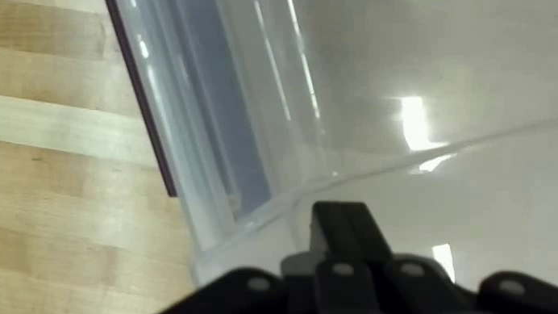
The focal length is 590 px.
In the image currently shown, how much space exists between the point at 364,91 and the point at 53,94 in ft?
0.56

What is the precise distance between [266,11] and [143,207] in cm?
13.0

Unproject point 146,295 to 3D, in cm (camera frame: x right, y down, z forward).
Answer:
(-8.0, 8.4, 35.0)

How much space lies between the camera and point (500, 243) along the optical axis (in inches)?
13.02

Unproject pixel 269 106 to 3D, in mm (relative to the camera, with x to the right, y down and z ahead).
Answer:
(-5, -27, 323)

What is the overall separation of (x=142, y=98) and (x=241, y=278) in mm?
222

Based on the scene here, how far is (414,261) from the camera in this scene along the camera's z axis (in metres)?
0.13

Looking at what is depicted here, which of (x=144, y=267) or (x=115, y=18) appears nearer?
(x=115, y=18)

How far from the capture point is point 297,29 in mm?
314

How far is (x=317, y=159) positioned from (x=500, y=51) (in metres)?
0.11

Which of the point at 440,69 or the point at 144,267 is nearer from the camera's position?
the point at 440,69

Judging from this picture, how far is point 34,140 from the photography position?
0.33 m

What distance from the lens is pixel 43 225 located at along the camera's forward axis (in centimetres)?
34.4

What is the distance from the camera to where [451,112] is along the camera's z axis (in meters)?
0.32

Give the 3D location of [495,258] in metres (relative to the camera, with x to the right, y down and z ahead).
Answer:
(0.118, 0.056, 0.332)

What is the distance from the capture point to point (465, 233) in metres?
0.33

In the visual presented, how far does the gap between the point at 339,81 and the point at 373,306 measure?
219mm

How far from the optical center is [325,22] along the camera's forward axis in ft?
1.03

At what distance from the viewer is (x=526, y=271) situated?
333 millimetres

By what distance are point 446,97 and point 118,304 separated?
0.22m
